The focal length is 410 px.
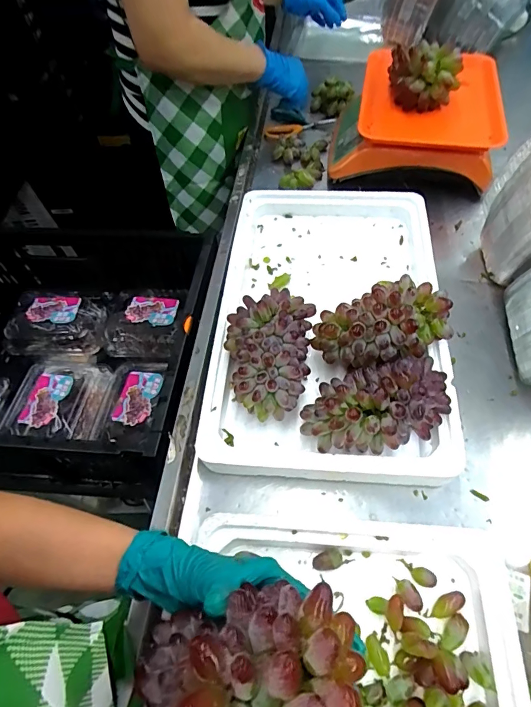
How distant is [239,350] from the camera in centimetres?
49.5

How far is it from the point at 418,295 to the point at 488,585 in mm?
321

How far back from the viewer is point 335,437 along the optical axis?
1.482 ft

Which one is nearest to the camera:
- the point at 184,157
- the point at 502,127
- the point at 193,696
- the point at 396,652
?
the point at 193,696

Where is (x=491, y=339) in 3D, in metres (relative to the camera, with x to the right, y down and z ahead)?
(0.329, -0.020, 0.581)

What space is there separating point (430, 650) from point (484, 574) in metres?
0.09

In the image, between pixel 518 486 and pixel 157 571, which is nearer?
pixel 157 571

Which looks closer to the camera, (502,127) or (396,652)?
(396,652)

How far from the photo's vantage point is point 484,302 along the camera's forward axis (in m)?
0.62

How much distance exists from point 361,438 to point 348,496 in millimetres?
83

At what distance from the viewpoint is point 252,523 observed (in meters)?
0.43

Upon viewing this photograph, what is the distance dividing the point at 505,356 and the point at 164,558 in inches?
19.83

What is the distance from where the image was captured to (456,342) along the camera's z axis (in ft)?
1.89

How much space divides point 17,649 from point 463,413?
498mm

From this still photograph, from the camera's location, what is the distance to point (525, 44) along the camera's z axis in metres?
1.25

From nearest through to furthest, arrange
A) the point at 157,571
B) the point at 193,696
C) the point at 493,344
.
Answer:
the point at 193,696 < the point at 157,571 < the point at 493,344

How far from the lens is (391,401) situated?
1.459 ft

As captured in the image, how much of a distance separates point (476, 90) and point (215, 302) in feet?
2.06

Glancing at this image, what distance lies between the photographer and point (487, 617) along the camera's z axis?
37.5cm

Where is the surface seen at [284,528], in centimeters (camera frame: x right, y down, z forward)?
(2.0, 18.0, 42.6)

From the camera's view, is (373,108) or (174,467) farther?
(373,108)

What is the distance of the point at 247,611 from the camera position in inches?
10.22

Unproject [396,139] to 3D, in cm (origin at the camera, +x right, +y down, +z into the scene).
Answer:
(22.4, -36.4, 68.4)
